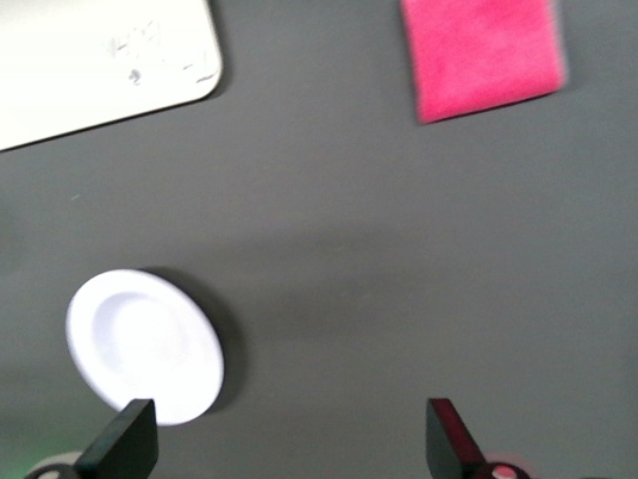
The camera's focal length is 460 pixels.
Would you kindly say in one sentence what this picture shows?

It shows a robot gripper's view of a grey surface holding a white round dish, a pink cloth and part of a flat white object.

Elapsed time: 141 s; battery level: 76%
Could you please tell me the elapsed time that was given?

The elapsed time given is 141 s.

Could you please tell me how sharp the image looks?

Slightly soft and grainy.

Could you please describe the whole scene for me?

A plain grey surface is seen from above, with a round white dish at the lower left and a folded bright pink cloth at the upper right. Part of a white, flat object with a rounded corner shows at the upper left. Two dark gripper fingers reach in from the bottom edge.

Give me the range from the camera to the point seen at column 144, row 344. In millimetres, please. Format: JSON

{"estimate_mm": 607}

